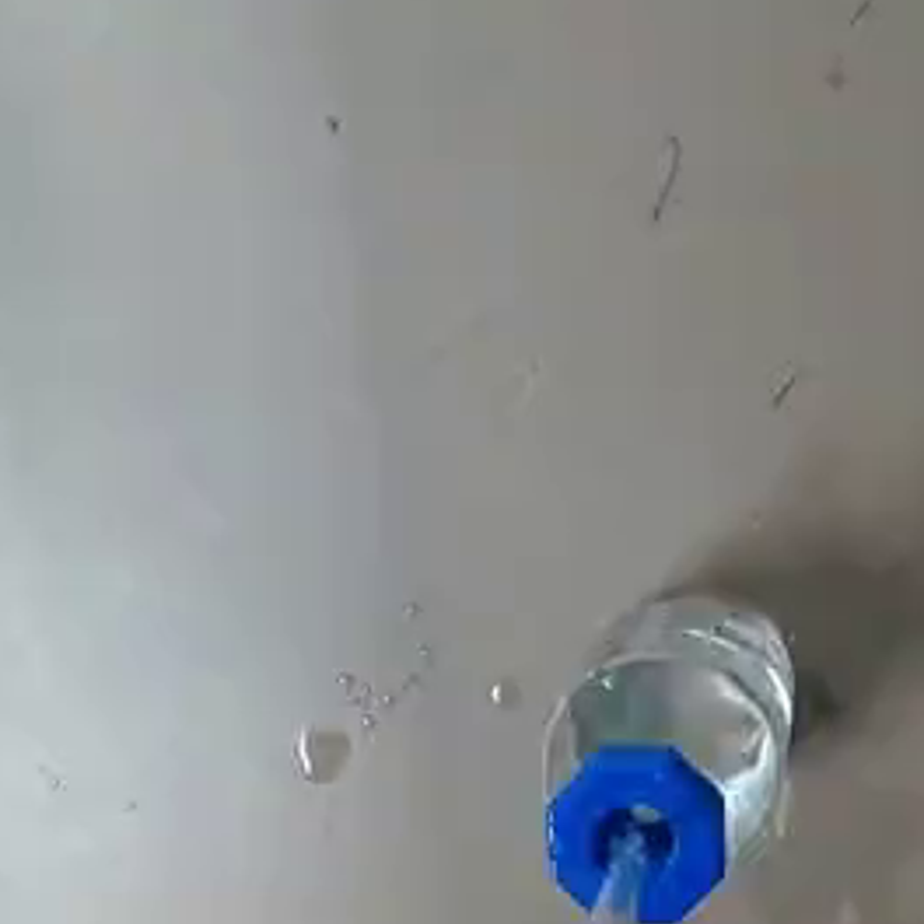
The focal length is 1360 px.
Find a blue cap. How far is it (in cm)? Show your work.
Pixel: (621, 789)
Endpoints: (547, 834), (722, 834)
Apparent size = 722 - 547 = 175 px
Real size ≈ 3.4 cm
Depth = focal length × real size / apparent size = 1360 × 3.4 / 175 = 26.4 cm
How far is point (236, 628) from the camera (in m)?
0.379
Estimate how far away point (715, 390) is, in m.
0.346
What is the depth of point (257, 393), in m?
0.362
